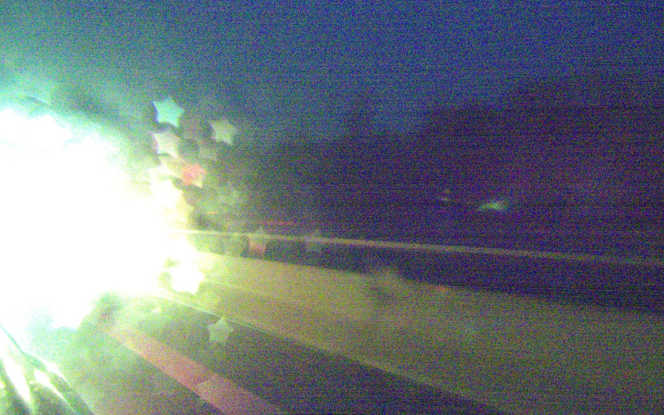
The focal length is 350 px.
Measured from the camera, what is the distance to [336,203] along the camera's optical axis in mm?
43550

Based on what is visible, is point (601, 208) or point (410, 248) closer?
point (410, 248)

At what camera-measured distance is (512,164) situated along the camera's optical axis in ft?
88.5

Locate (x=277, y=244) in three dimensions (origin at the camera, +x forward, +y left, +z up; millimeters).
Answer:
(7034, 1001, -751)

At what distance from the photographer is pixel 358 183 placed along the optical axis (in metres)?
41.4

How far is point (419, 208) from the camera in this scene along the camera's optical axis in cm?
3143

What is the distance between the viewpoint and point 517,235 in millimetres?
18967

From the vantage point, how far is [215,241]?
8614 millimetres

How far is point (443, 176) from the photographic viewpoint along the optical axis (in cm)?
3915

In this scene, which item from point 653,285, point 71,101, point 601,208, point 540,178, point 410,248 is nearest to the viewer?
point 71,101

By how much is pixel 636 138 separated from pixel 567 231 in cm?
1544

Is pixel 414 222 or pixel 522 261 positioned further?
pixel 414 222

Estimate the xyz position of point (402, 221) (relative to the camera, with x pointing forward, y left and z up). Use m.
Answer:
(28.23, -6.15, -1.18)

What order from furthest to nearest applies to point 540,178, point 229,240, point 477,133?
1. point 477,133
2. point 540,178
3. point 229,240

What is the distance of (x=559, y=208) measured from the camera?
983 inches

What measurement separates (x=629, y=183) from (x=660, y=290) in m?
30.6

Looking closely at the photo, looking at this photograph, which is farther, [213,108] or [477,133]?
[477,133]

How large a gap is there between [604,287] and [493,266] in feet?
3.57

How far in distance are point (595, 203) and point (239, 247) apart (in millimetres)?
29730

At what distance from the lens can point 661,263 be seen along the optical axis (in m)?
3.38

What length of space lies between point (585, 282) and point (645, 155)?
94.2 feet

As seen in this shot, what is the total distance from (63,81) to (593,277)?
4670mm

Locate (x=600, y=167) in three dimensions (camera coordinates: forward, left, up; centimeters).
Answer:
(2565, -2034, 282)
